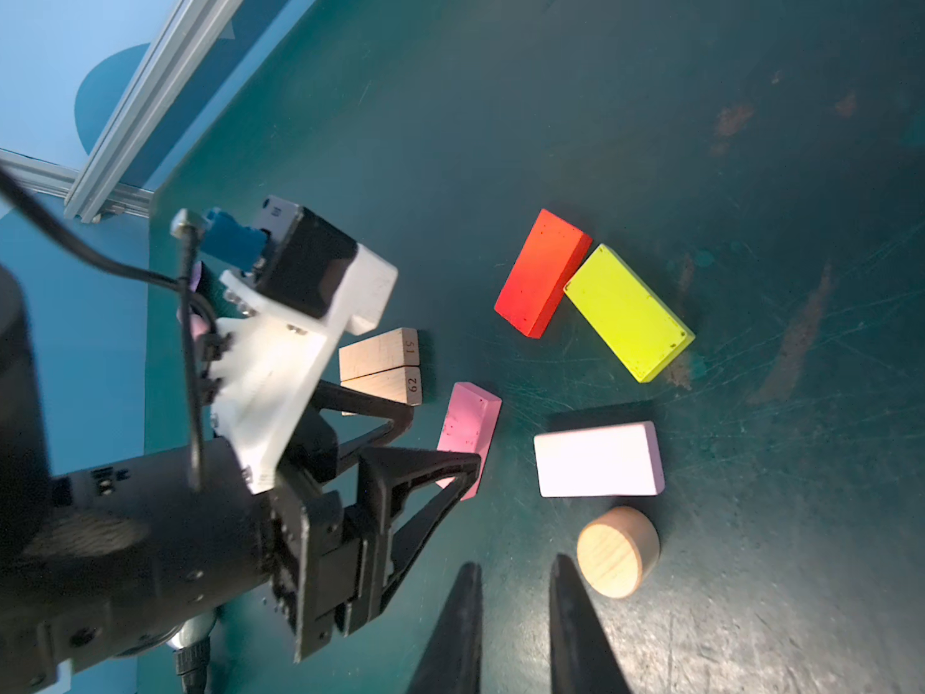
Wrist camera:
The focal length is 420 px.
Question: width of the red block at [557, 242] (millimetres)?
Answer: 31 mm.

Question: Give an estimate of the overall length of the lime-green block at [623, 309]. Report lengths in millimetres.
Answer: 61 mm.

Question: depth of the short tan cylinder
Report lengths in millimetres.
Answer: 177 mm.

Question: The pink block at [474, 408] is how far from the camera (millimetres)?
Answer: 248 mm.

